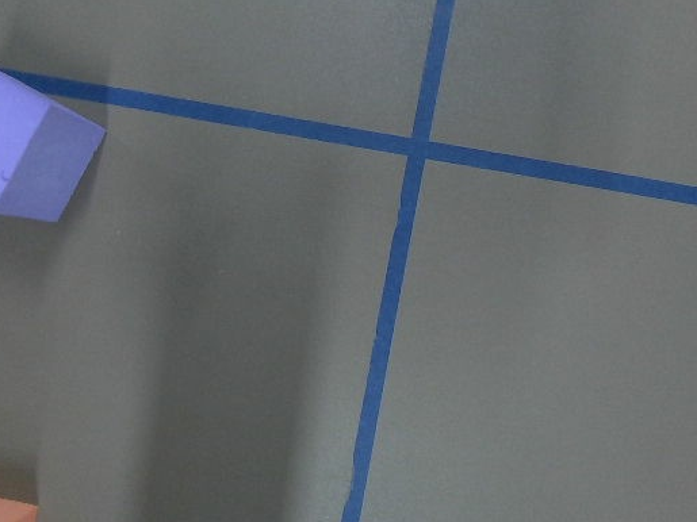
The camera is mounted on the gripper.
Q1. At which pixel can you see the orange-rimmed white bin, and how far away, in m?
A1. I don't see the orange-rimmed white bin anywhere in the frame.

Q2. The purple block — depth? (Unit: m) Tell me briefly.
A2. Looks like 0.307m.

Q3. Need depth of the point at (612, 380) from the camera. (Unit: m) Tell me briefly.
A3. About 0.347m from the camera.

